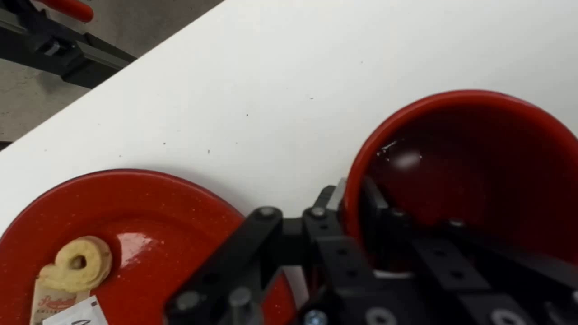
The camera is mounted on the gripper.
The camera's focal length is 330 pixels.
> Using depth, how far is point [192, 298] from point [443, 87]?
23.8 centimetres
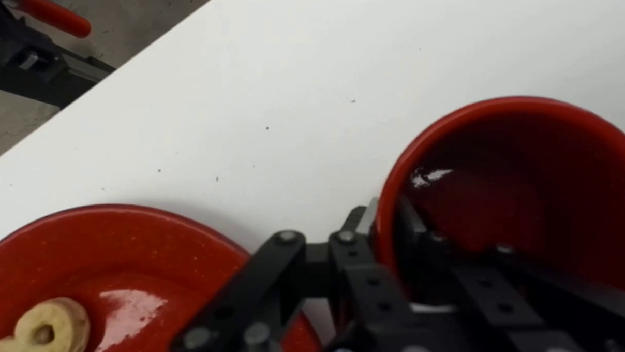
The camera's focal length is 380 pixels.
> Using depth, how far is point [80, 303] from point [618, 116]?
32.4 centimetres
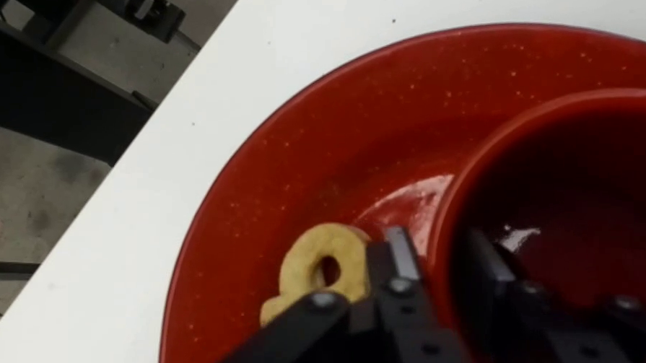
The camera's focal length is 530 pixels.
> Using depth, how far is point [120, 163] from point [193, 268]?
7.6 centimetres
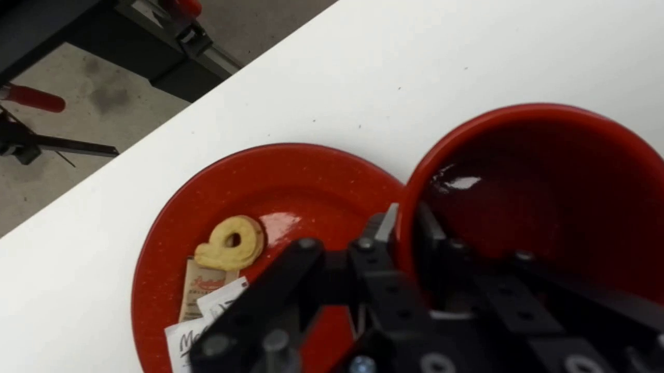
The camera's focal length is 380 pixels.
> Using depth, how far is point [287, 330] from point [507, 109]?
10.6 centimetres
